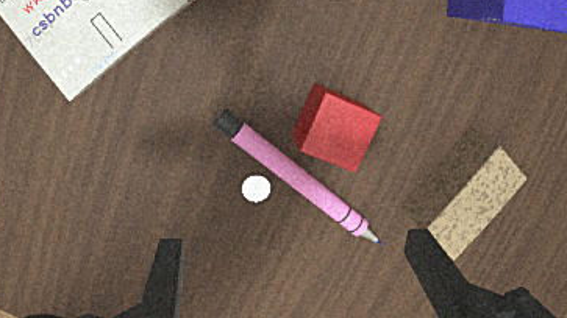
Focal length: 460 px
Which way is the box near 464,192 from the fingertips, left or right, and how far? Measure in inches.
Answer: right by 5.1
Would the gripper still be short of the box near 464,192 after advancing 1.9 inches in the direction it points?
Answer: yes
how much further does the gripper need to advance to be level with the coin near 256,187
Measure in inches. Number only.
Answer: 6.1
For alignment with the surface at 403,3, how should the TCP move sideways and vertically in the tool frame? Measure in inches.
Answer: right by 3.7, up by 2.4
